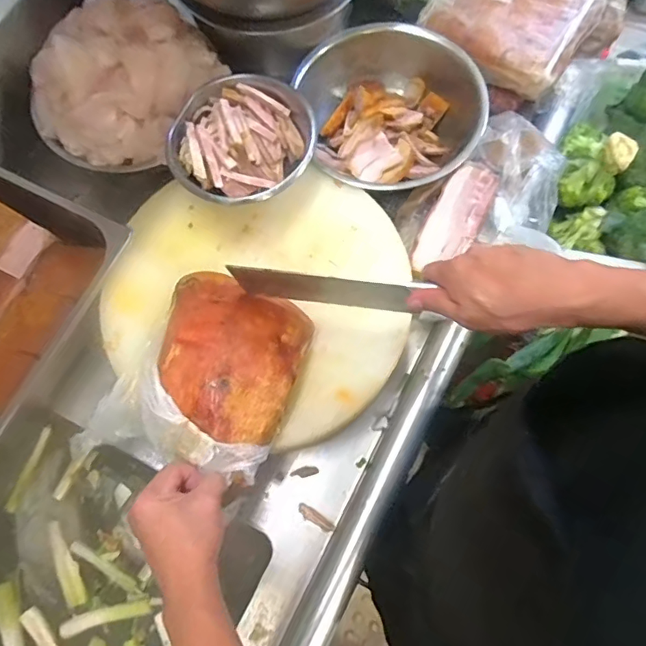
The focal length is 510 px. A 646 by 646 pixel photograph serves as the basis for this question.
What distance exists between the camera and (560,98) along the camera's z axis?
27.95 inches

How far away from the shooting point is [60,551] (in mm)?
770

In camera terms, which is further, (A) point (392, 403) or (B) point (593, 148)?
(B) point (593, 148)

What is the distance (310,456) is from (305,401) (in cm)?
10.8

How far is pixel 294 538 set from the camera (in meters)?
0.603

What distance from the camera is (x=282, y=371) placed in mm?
532

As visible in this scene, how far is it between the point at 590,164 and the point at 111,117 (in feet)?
2.165

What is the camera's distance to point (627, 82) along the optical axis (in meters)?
0.899

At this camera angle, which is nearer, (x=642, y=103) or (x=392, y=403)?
(x=392, y=403)

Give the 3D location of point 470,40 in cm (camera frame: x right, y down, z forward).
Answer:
(19.5, -37.2, 67.5)

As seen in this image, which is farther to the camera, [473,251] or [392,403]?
[392,403]

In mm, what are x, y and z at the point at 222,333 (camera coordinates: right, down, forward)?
(-104, 11, 530)

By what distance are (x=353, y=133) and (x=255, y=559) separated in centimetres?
63.4

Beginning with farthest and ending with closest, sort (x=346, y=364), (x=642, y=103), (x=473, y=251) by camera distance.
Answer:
1. (x=642, y=103)
2. (x=346, y=364)
3. (x=473, y=251)

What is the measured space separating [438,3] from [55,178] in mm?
588

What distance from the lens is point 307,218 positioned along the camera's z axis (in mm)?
628

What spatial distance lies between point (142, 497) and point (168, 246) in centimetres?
29.7

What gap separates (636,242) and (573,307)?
1.390 ft

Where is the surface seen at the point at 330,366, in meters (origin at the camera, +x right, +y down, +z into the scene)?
(0.008, 0.048, 0.574)

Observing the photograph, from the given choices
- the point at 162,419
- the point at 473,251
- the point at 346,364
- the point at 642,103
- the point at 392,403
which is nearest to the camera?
the point at 473,251

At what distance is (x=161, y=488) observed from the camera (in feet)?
1.542

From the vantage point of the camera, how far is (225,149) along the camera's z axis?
59.1 centimetres

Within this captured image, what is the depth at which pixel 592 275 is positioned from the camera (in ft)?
1.257
